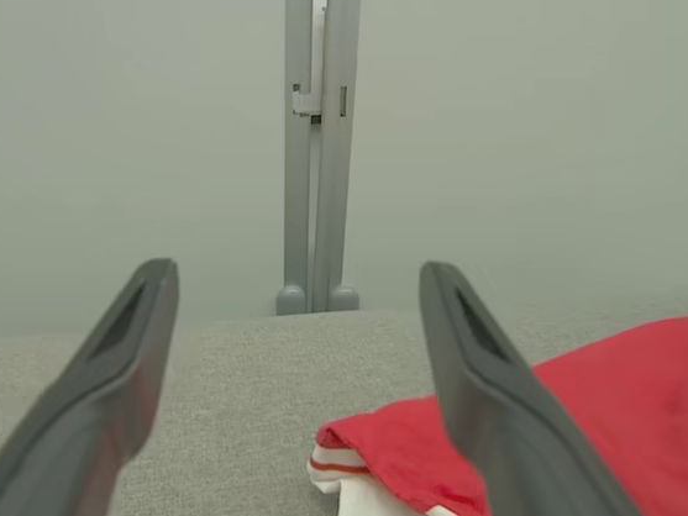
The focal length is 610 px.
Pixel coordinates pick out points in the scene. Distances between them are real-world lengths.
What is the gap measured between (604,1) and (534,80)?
0.124 m

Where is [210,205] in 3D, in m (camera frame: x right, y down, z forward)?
(-0.165, -0.065, 0.736)

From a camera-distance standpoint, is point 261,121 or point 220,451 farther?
point 261,121

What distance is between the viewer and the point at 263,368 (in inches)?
15.71

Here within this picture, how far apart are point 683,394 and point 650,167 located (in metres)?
0.598

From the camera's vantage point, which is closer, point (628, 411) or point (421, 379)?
point (628, 411)

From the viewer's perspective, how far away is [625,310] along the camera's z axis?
522mm

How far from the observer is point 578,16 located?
2.506 ft

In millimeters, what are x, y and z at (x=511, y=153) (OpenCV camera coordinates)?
(218, -137, 812)

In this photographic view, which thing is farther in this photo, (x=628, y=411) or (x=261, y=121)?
(x=261, y=121)

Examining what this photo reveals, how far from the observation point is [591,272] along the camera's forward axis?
3.039 feet

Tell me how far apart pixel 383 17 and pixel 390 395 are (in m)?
0.485

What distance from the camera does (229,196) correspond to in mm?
739

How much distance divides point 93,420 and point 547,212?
0.856 metres

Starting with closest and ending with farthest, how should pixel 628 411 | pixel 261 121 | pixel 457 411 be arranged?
1. pixel 457 411
2. pixel 628 411
3. pixel 261 121

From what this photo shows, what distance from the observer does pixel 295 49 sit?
2.280 feet

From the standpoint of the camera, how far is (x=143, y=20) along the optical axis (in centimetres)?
63.4

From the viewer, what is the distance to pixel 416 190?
797 millimetres

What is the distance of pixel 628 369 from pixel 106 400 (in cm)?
38.8

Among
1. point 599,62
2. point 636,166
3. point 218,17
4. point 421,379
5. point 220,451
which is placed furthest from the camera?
point 636,166

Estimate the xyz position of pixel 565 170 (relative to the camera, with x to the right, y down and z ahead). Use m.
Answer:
(0.296, -0.118, 0.846)

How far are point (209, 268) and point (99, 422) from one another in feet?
2.335

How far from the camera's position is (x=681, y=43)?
0.819m
